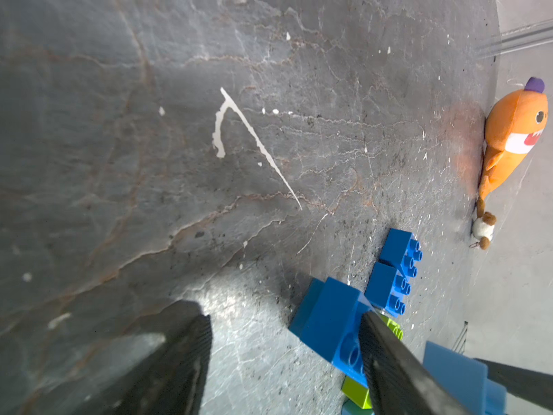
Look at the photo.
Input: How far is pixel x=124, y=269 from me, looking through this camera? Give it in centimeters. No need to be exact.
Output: 8
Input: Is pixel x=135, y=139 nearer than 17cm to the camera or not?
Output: yep
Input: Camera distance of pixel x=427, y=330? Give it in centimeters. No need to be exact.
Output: 35
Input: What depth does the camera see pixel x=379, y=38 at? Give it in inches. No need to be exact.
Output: 6
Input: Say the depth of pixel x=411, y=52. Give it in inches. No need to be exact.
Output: 8
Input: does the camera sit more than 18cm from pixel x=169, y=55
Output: nope
